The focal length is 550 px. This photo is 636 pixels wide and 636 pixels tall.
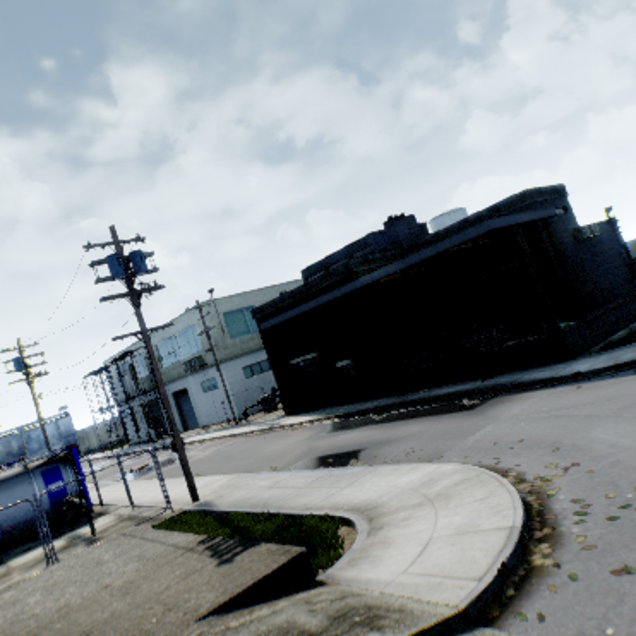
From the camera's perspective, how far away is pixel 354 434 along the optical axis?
22.2 metres

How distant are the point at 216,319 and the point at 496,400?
29.1 m

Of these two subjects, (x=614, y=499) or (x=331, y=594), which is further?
(x=614, y=499)

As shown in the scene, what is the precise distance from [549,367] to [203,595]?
16511mm

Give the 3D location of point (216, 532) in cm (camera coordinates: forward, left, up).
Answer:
(1388, 257, -534)

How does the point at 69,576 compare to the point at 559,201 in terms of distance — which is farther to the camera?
the point at 559,201

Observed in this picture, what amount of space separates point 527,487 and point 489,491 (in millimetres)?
733

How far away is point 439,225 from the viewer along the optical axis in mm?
59372

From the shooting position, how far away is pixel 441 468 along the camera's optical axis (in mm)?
13019

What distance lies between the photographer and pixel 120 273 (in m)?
18.1

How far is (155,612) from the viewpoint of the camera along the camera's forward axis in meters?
8.63

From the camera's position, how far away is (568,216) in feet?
88.0

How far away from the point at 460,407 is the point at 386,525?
10.7 metres

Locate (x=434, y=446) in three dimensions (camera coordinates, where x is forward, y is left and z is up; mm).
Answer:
(16109, -3271, -3645)

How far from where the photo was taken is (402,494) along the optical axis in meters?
12.1

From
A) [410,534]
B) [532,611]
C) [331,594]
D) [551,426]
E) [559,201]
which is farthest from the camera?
[559,201]

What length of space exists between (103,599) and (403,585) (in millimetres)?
5674

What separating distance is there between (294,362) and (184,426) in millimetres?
23290

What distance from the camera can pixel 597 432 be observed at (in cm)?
1258

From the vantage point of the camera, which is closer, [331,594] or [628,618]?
[628,618]

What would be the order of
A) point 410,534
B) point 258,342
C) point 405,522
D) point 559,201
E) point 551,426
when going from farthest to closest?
point 258,342 → point 559,201 → point 551,426 → point 405,522 → point 410,534

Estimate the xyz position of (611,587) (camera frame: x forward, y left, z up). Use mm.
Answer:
(6841, -3410, -3143)

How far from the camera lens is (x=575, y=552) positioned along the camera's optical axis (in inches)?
310
